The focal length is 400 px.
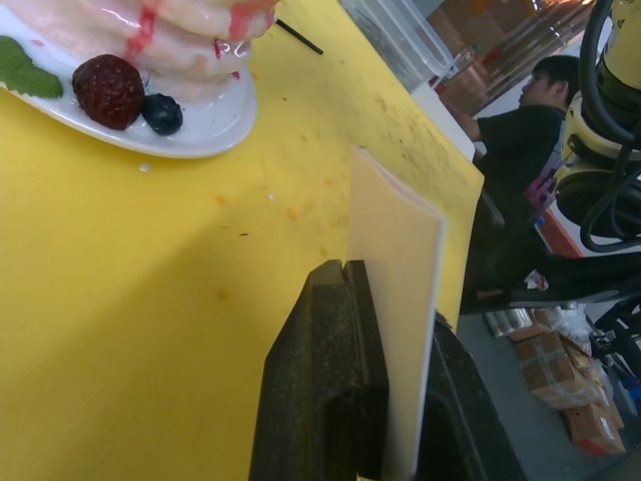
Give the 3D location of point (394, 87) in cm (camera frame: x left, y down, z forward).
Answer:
(-7.4, -15.9, 40.4)

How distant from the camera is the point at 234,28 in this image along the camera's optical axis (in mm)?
129

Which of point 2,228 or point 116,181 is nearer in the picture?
point 2,228

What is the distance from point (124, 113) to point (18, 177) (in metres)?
0.03

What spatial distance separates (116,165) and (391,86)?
0.33 meters

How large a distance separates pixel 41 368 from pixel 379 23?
0.45 meters

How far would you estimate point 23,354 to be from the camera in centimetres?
8.9

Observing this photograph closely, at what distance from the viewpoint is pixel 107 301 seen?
0.11 meters

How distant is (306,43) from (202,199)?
201mm

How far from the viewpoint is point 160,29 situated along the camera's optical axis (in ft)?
0.39

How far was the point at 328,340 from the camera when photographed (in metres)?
0.06

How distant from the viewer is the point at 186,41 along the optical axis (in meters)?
0.12

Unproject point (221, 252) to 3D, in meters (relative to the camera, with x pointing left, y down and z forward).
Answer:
(0.036, 0.004, 0.141)

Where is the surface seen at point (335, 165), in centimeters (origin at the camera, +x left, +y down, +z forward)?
(-0.7, -4.5, 23.2)

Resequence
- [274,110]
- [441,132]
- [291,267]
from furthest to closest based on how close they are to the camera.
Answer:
[441,132] > [274,110] > [291,267]

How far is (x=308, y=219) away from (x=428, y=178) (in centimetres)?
18.5

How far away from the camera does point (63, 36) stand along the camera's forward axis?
0.371ft

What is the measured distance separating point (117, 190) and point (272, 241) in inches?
2.40

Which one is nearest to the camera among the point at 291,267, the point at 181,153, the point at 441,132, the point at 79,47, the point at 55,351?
the point at 55,351

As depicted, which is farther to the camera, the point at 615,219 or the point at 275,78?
the point at 615,219

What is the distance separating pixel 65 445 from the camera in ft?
0.28

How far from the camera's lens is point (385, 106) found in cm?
35.4

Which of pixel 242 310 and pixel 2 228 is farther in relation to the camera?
pixel 242 310
